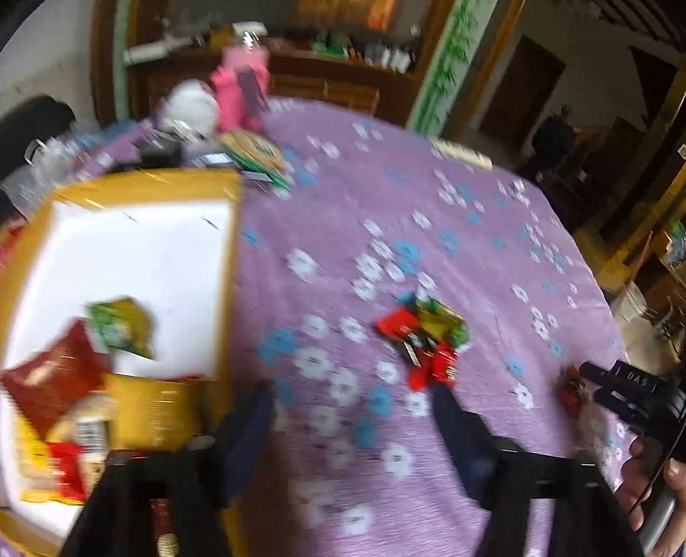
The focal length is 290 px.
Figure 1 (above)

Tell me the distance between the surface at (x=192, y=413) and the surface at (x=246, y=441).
Around 6.3 centimetres
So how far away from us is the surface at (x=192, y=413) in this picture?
Around 11.5 centimetres
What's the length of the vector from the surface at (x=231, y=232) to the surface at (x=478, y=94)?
Around 121.6 centimetres
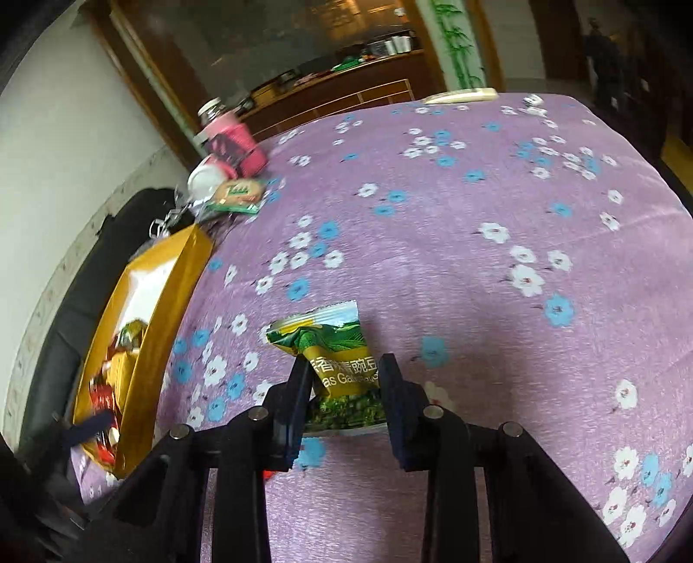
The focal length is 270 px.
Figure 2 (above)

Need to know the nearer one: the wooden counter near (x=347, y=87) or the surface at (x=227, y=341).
The surface at (x=227, y=341)
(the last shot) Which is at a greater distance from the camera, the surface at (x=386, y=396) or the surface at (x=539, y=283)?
The surface at (x=539, y=283)
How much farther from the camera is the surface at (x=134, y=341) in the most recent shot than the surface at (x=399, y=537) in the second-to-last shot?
11.6 centimetres
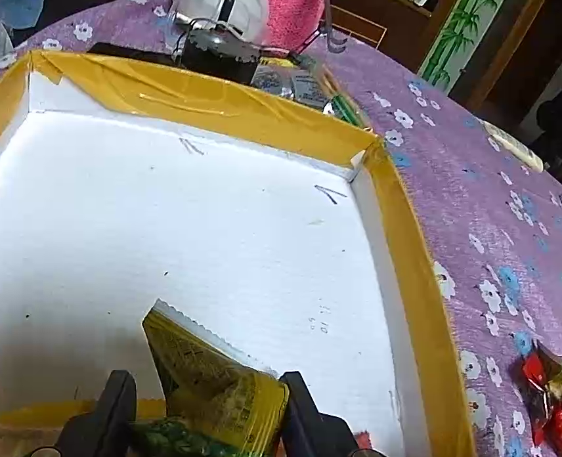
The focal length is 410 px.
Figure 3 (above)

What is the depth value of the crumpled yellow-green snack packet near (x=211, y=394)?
Around 9.1 centimetres
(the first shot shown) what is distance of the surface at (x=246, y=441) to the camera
Around 7.3 centimetres
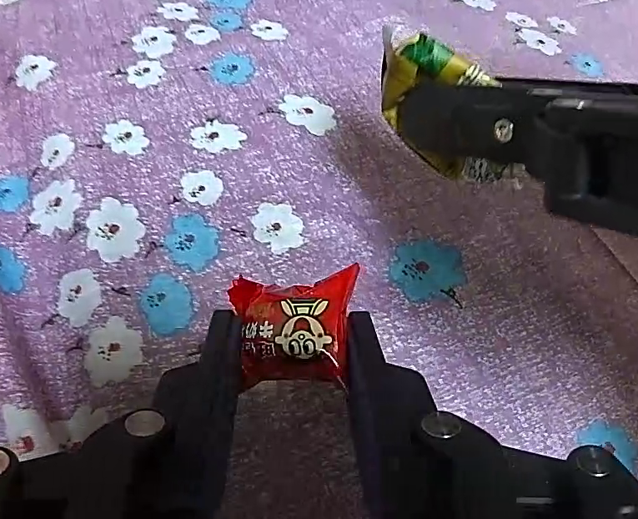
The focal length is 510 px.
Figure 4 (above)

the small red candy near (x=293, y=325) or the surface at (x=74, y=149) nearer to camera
The small red candy near (x=293, y=325)
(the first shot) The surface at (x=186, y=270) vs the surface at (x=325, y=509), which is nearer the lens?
The surface at (x=325, y=509)
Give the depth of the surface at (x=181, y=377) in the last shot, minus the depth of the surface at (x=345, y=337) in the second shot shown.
-2.3 centimetres
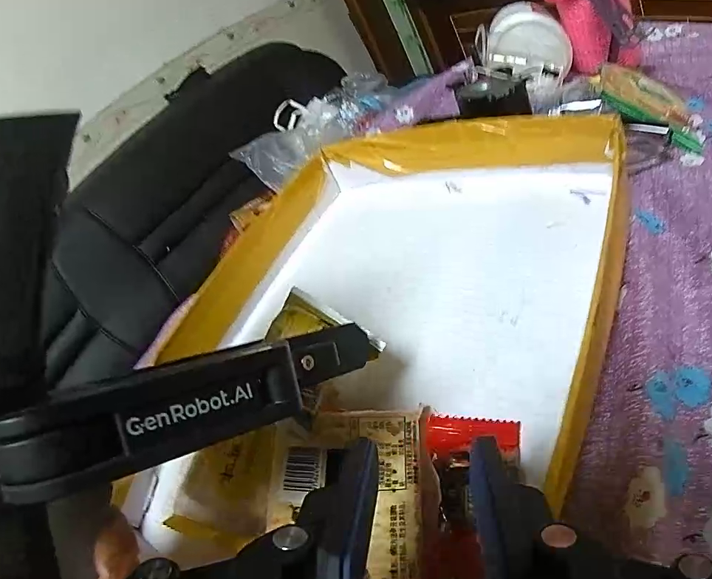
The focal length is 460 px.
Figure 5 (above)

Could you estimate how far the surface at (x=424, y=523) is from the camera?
Around 14.2 centimetres
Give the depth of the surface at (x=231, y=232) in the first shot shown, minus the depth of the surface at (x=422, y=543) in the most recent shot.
6.5 centimetres
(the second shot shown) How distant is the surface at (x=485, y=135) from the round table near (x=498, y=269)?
Around 22.5 centimetres
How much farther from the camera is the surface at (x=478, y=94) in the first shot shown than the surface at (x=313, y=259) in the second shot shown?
68.7 centimetres
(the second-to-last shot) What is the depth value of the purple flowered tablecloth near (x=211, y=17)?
Around 25.0 centimetres
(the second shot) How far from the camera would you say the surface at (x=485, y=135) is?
Around 26.5 centimetres
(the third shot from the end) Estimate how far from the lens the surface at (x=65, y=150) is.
Around 19.8 centimetres
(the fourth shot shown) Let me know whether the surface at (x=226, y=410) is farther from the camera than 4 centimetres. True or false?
True
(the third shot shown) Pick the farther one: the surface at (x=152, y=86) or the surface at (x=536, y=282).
The surface at (x=536, y=282)
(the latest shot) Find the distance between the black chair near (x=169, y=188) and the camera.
Around 110.0 centimetres
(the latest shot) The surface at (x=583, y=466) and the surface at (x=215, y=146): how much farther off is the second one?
Around 102.5 centimetres
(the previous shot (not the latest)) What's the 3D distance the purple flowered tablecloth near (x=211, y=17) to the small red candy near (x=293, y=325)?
Around 20.6 centimetres
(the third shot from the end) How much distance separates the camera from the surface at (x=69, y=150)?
Around 19.9 centimetres
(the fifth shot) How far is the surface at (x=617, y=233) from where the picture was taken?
Around 17.8 centimetres
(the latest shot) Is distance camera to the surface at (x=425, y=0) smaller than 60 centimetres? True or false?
False
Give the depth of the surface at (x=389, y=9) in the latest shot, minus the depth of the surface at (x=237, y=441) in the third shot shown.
136.4 centimetres
